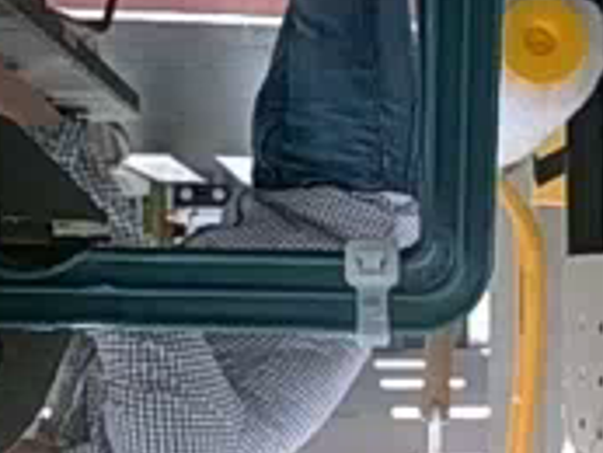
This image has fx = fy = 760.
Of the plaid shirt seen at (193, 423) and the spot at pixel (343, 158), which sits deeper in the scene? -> The more distant is the spot at pixel (343, 158).
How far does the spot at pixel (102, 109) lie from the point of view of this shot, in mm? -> The depth is 1351 mm.
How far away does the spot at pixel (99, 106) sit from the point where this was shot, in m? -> Its depth is about 1.316 m.
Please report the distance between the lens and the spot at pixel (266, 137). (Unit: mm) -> 1183 mm, roughly.
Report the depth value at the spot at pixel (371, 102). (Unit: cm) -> It's about 104.9 cm away.
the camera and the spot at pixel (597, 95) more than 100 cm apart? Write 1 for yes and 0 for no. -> 0
